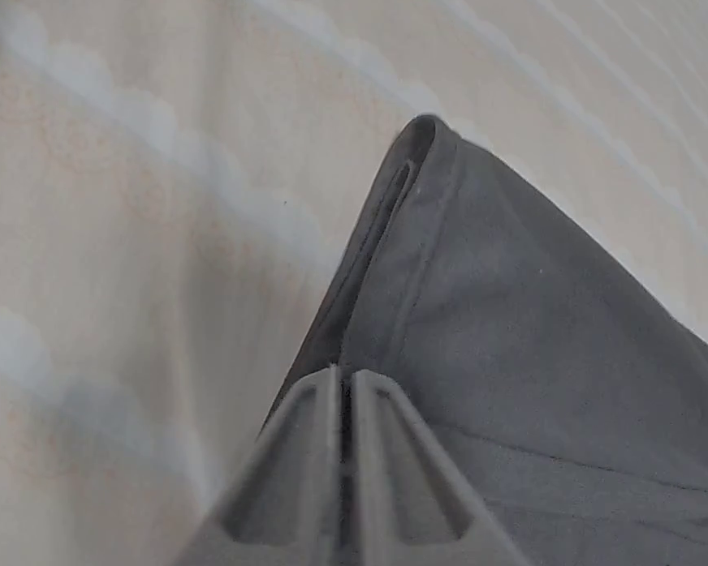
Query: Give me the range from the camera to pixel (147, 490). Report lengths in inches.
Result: 4.1 inches
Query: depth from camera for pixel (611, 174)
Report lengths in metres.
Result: 0.220 metres
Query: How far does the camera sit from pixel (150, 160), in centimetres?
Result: 11.3 centimetres
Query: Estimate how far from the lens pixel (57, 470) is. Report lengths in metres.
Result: 0.095 metres
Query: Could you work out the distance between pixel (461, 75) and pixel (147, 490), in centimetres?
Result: 19.9 centimetres
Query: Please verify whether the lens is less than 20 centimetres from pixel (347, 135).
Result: Yes
